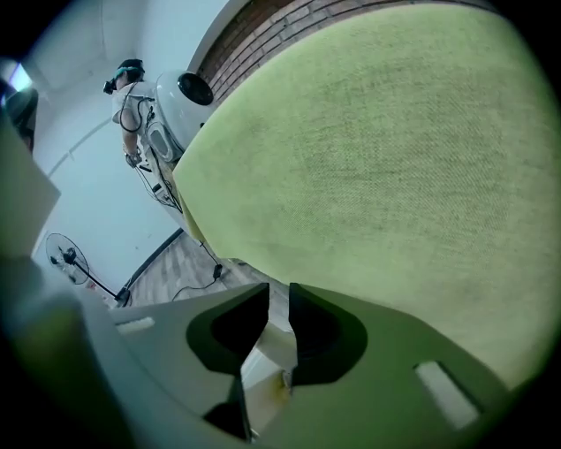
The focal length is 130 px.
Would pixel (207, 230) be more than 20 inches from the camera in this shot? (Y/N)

N

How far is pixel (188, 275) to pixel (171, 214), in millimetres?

roughly 641 millimetres

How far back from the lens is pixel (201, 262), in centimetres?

roughly 116.9 centimetres

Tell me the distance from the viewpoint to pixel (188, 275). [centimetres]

roughly 109.6 centimetres

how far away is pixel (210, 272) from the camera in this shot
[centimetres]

roughly 103.0 centimetres

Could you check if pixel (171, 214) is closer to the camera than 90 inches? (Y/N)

Y

